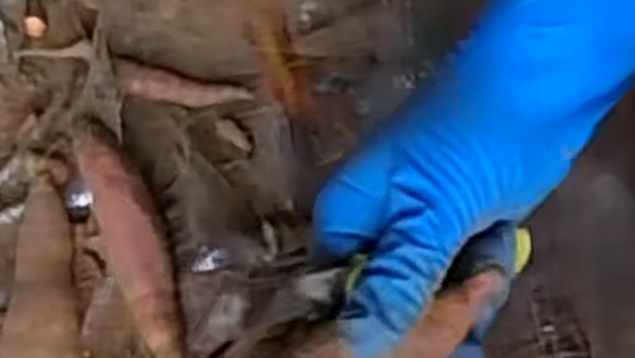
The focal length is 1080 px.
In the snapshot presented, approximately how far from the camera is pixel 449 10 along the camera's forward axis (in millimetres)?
480

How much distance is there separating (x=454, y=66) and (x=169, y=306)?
169 millimetres

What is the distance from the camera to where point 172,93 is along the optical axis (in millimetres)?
497

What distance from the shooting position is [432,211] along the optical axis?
328 millimetres

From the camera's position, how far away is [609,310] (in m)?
0.427

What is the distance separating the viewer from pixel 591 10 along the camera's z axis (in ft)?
1.155

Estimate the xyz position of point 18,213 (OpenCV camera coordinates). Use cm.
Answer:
(-13.5, 1.6, 48.3)

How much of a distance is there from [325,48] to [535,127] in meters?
0.168

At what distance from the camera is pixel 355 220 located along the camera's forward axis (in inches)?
13.69

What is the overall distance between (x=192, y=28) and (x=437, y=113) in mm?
211

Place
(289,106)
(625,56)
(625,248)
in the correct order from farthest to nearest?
(289,106), (625,248), (625,56)

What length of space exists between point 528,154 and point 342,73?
16.3cm

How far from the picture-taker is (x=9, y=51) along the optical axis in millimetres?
503

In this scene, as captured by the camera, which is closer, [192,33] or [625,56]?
[625,56]

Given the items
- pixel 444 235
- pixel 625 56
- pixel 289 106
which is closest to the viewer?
pixel 444 235

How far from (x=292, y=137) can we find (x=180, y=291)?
0.089 metres

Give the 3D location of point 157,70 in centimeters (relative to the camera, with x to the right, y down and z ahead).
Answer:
(-7.4, -5.1, 49.6)

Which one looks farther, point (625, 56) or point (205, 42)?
point (205, 42)

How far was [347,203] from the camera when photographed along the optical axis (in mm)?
349

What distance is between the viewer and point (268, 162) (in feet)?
1.605

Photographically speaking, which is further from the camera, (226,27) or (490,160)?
(226,27)

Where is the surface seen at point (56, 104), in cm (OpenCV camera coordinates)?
(-12.1, -3.5, 49.6)
